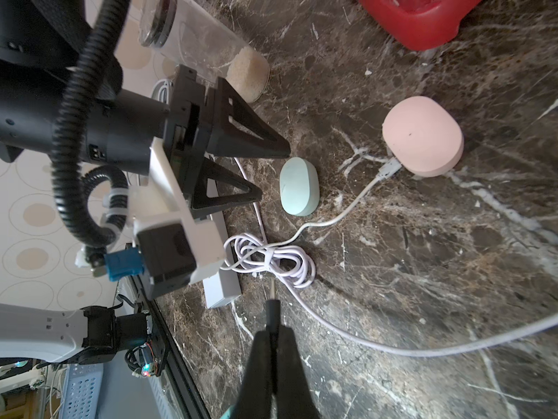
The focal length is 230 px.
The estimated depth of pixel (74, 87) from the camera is 9.7 centimetres.
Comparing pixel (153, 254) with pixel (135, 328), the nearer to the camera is pixel (153, 254).
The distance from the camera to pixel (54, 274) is 63.1 centimetres.
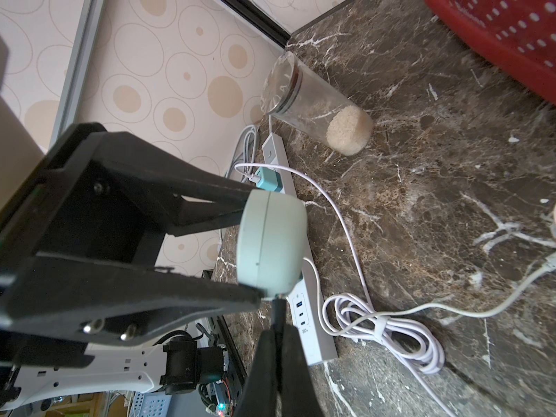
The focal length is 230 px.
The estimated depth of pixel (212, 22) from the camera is 62.1 centimetres.
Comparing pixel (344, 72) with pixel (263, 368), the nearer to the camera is pixel (263, 368).
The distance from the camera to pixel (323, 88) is 28.4 centimetres.
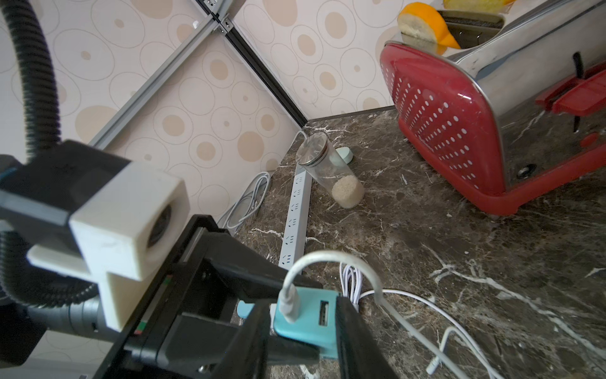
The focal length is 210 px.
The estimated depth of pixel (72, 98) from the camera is 50.5 centimetres.
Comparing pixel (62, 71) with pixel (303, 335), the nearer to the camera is pixel (303, 335).
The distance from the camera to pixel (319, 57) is 60.7 centimetres.
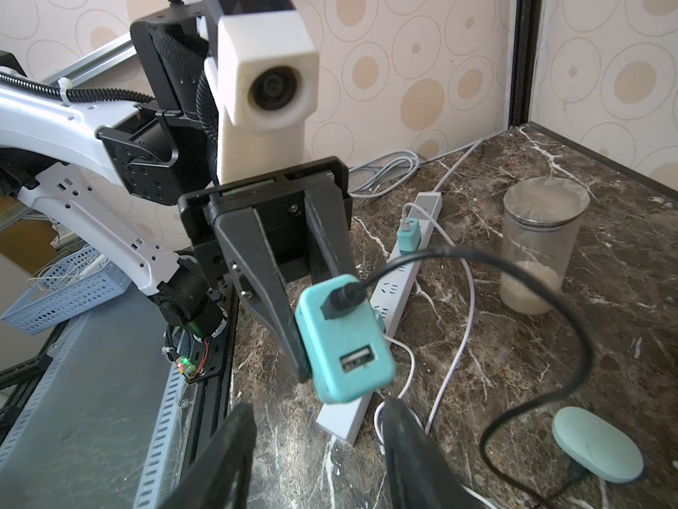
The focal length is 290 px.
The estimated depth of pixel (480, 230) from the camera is 50.9 centimetres.
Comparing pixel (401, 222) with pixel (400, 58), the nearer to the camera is pixel (401, 222).
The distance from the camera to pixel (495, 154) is 63.5 centimetres.
